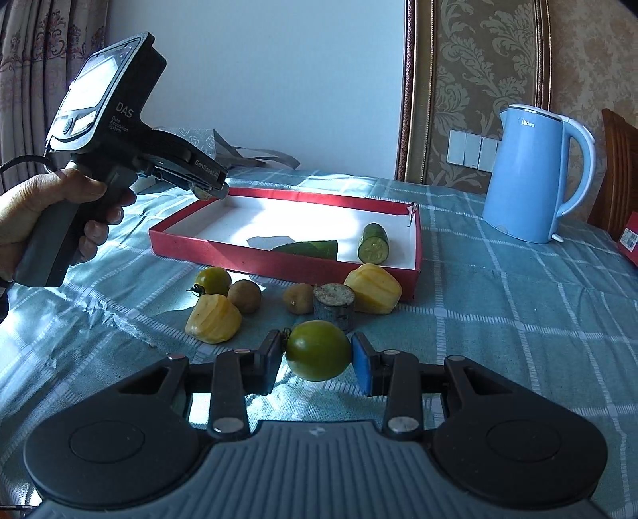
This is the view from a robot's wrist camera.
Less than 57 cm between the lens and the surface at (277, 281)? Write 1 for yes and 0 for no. 1
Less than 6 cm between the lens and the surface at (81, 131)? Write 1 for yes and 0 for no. 0
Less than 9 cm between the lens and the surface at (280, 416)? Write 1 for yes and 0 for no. 0
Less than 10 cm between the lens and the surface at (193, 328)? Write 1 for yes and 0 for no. 0
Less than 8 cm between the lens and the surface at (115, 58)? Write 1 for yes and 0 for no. 0
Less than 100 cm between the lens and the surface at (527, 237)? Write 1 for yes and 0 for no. 1
